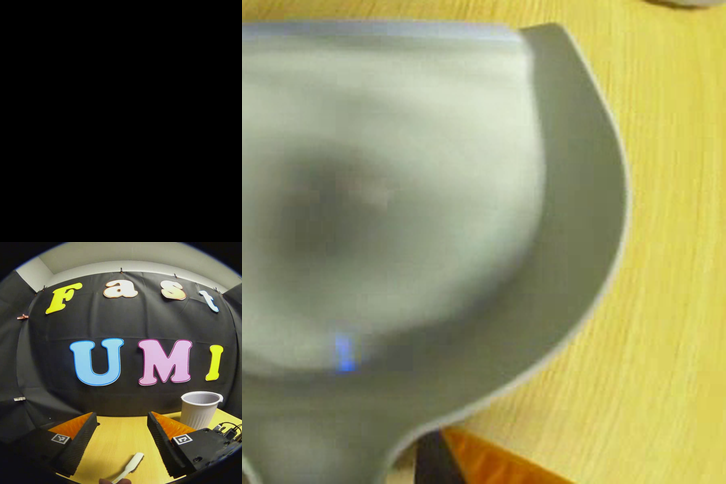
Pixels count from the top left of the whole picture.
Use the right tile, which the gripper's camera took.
Q1. So is pixel (407, 253) further from the camera than 10in, would you say? Return JSON.
A1. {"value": false}

Q2. Is pixel (588, 415) further back in the scene than pixel (451, 376)? Return JSON.
A2. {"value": true}

Q3. Estimate the distance between the camera and pixel (628, 124). [inches] Return JSON.
A3. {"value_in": 8.9}

Q4. Is pixel (286, 261) in excess of 3in from the lens? Return JSON.
A4. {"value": true}

Q5. Guess how far pixel (502, 214) is from the lens. [inches] Return JSON.
A5. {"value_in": 7.3}

Q6. From the camera, how far is pixel (279, 159), in inches? Return JSON.
A6. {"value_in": 6.5}

Q7. Can you estimate how far pixel (588, 415) is from pixel (286, 261), in inches? Return JSON.
A7. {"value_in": 4.9}

